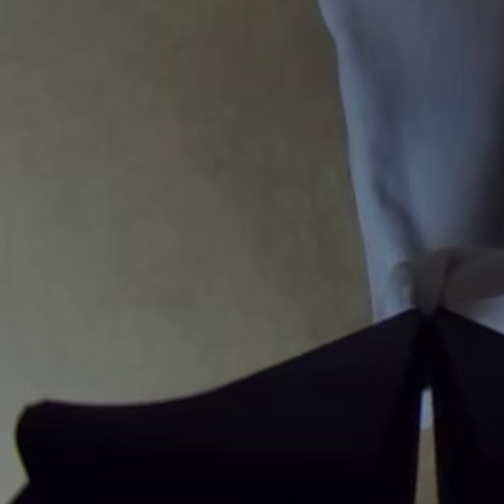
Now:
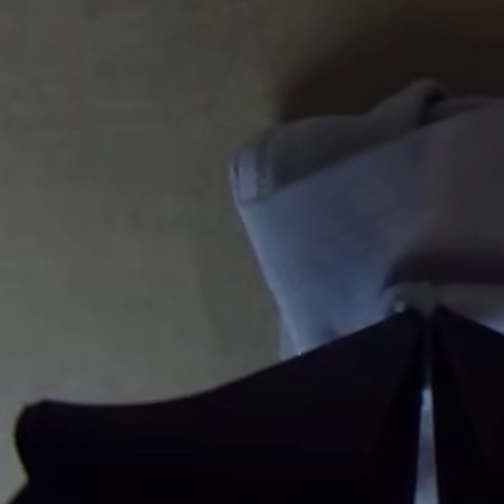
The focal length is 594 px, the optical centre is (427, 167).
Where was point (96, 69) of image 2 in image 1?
out of view
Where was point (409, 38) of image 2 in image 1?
out of view
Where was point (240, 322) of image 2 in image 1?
out of view
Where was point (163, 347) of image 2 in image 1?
out of view
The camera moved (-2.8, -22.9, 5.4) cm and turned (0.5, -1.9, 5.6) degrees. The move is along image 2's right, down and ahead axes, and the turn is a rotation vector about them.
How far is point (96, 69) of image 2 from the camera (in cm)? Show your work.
Match in image 1: out of view, so can't triangulate
Depth by eye ≈ 14.0 cm
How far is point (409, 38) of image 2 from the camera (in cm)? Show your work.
Match in image 1: out of view, so can't triangulate
Depth by eye ≈ 15.7 cm
